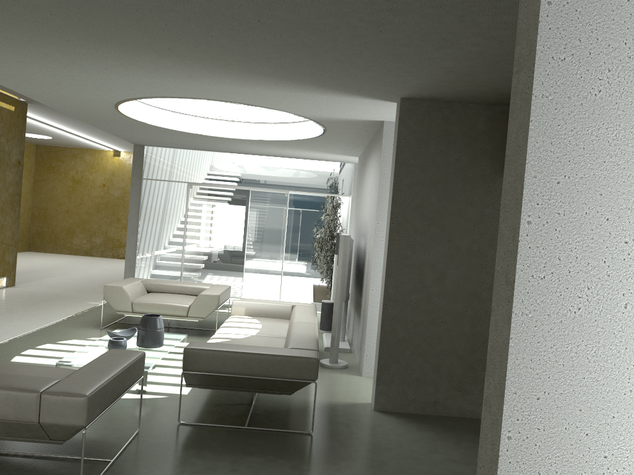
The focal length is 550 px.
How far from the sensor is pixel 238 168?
381 inches

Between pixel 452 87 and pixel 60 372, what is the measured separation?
11.5 feet

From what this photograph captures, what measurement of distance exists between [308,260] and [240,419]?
11.6 m

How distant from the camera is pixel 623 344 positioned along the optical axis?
1.77 m

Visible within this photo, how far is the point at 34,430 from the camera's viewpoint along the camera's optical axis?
9.65 ft

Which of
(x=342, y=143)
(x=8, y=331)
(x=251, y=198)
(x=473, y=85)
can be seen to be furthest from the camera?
(x=251, y=198)

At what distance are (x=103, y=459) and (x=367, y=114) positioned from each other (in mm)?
3795

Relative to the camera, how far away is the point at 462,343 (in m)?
4.74

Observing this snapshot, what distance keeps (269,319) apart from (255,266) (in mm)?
3429

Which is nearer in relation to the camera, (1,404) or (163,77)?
(1,404)

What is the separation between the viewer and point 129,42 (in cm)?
377

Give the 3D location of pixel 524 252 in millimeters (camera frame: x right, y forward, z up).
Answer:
(665, 1763, -49)

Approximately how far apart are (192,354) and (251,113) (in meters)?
4.15

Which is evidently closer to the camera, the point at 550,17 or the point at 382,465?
the point at 550,17

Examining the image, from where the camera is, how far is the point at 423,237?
4714 mm

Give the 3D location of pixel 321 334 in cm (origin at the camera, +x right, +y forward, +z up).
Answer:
(6, 786, -139)

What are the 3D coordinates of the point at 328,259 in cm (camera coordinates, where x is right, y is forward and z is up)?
(22, 1040, -42)

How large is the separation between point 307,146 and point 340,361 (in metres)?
3.39

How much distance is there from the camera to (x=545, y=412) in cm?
178

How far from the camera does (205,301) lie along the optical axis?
698 centimetres

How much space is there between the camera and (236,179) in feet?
31.8

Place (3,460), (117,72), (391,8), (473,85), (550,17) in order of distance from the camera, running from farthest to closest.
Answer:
(117,72) → (473,85) → (3,460) → (391,8) → (550,17)

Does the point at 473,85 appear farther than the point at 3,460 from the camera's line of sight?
Yes
